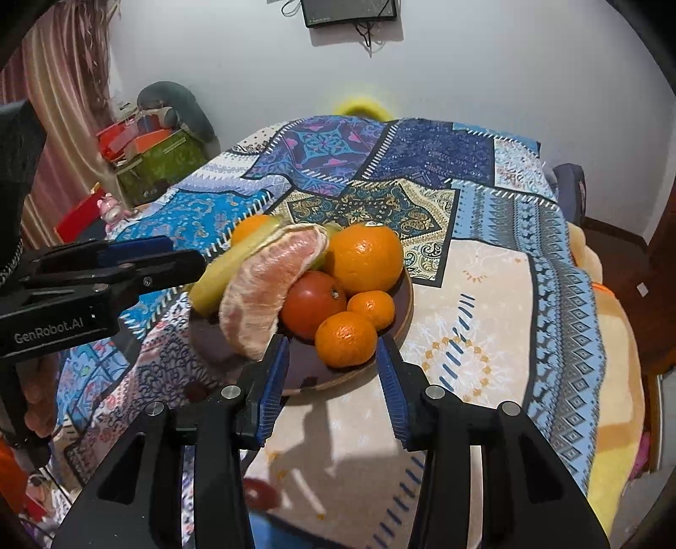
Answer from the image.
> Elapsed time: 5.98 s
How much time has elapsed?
5.98 s
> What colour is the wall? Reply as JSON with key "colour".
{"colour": "white"}
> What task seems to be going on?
Handling fruit on a plate
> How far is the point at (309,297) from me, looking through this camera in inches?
6.7 inches.
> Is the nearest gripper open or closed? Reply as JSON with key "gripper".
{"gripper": "open"}
